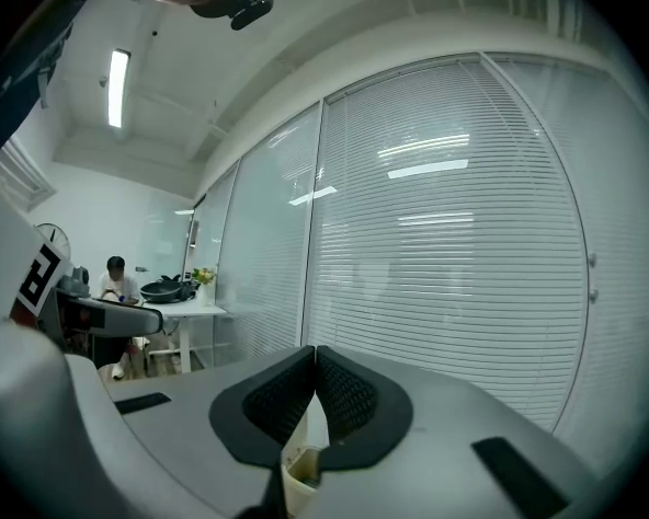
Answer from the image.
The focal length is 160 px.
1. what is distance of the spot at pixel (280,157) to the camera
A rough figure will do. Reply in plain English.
It's about 100 cm away.
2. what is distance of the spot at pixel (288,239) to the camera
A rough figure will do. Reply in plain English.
It's about 82 cm away.
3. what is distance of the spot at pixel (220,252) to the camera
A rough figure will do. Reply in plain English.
It's about 131 cm away.
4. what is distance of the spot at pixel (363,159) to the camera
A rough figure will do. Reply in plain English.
It's about 64 cm away.
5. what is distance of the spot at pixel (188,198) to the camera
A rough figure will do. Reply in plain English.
It's about 201 cm away.
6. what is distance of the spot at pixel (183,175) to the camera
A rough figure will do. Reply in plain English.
It's about 196 cm away.
